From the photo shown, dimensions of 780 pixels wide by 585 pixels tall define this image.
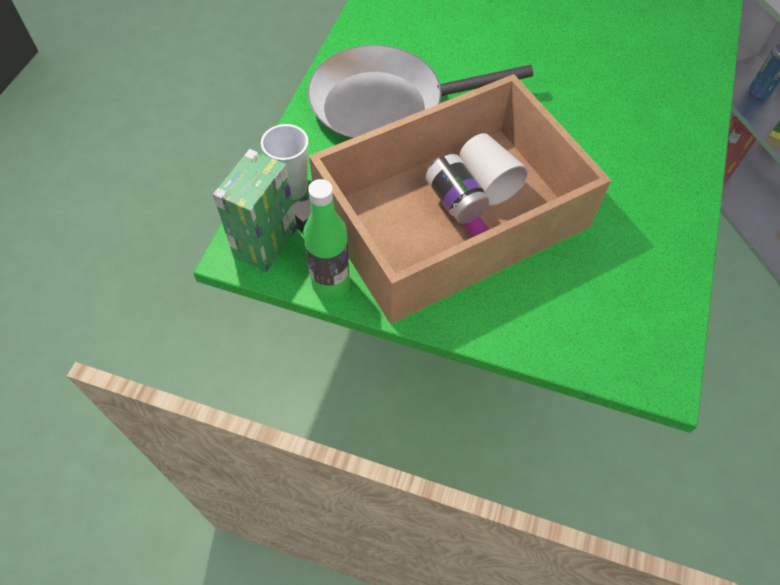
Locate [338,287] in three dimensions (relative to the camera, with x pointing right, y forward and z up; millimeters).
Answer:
(-78, 1031, 8)

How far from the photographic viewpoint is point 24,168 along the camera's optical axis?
2.152 m

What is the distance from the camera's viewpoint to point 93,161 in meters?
2.171

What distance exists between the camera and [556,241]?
1108mm

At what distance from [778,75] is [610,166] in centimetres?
101.7

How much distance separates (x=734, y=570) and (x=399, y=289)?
3.930 feet

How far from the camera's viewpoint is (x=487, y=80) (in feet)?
4.013

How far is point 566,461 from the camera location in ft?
5.598

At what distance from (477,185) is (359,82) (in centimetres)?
38.0

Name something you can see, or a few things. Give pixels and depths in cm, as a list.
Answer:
- cup (288, 146): 111.7 cm
- pan (383, 88): 128.3 cm

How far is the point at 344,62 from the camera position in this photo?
50.45 inches

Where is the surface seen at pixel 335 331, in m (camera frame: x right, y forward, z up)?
(-0.149, 1.880, -0.106)

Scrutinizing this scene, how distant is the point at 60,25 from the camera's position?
8.183 ft

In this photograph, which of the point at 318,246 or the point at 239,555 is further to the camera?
the point at 239,555

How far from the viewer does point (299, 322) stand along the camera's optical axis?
6.207 ft

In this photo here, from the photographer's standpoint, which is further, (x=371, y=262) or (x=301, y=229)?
(x=301, y=229)

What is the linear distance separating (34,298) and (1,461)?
46.6 cm
